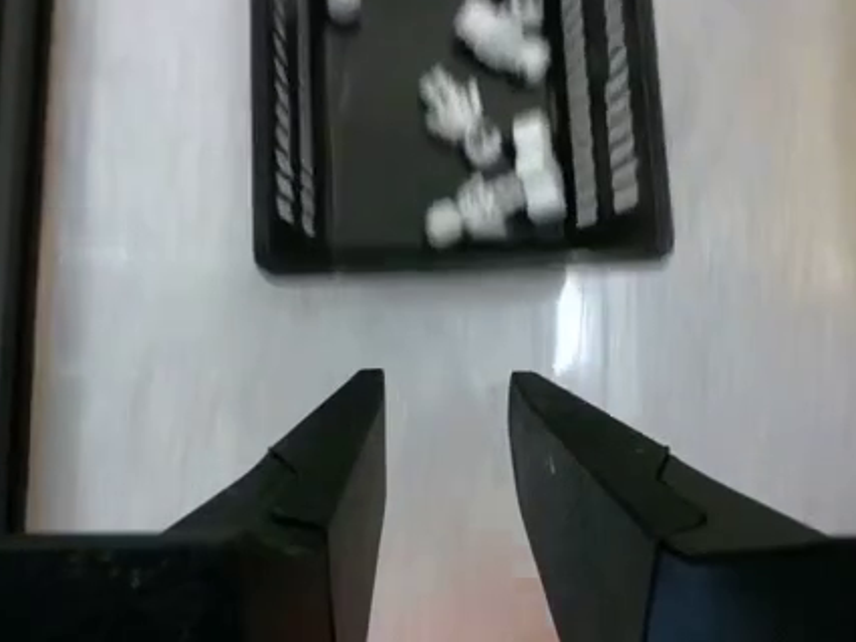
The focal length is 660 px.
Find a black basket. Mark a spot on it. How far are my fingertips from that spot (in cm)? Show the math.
Where the fingertips would meet: pixel (451, 400), depth ≈ 11.0 cm
Black basket: pixel (355, 170), depth ≈ 22.9 cm
Ahead = object depth - fingertip depth = 22.9 - 11.0 = 11.9 cm
Right of the fingertips ≈ -2.2 cm
Down from the fingertips ≈ -6.0 cm
Straight-line distance = √(ahead² + right² + down²) = √(11.9² + (-2.2)² + (-6.0)²) = 13.5 cm
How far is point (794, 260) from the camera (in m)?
0.230
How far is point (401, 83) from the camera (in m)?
0.233
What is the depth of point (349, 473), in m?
0.070
